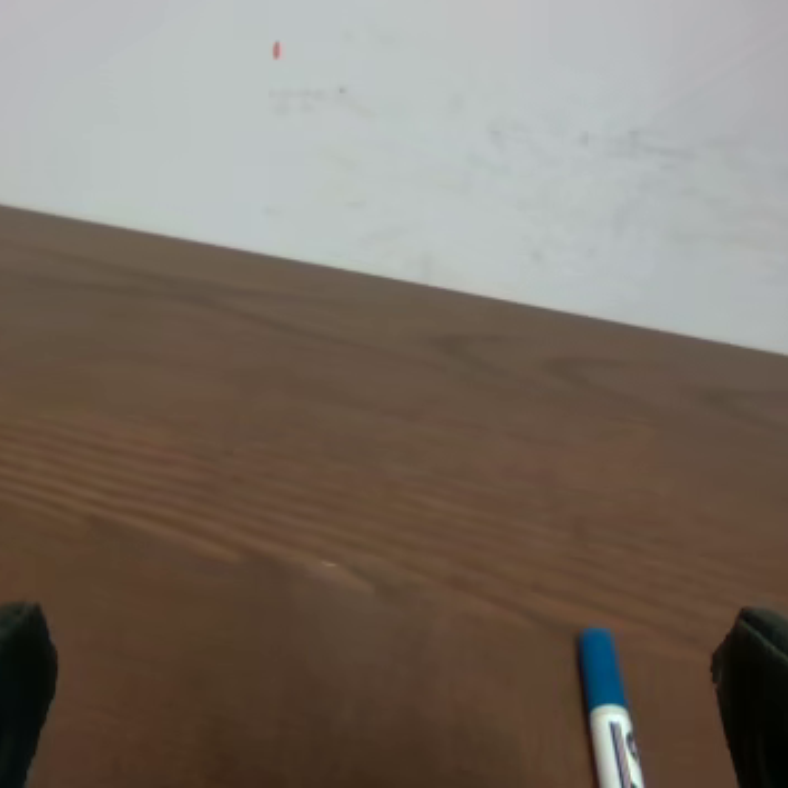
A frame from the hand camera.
Compute the distance along the gripper's forward axis from the finger tips to the blue cap. (Unit: inches) Number only.
5.0

Estimate depth: the blue marker. (Unit: inches) Number only.
10.1

Is the blue cap located at the right of the gripper, in this picture? Write 1 for yes and 0 for no.
1

